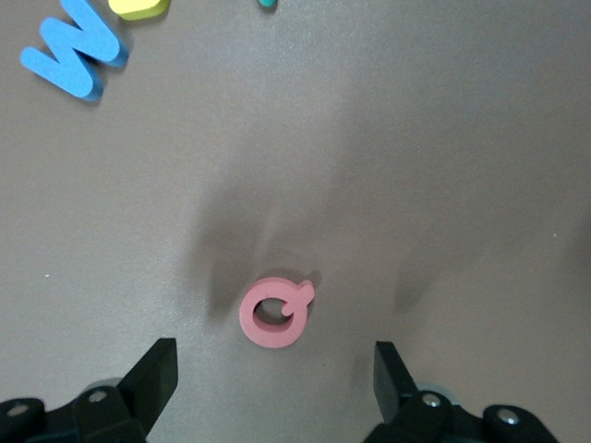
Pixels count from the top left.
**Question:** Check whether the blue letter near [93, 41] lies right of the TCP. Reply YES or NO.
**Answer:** NO

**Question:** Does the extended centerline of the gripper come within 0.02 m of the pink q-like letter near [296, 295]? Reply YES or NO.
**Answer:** NO

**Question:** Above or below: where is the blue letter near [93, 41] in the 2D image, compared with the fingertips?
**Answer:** above

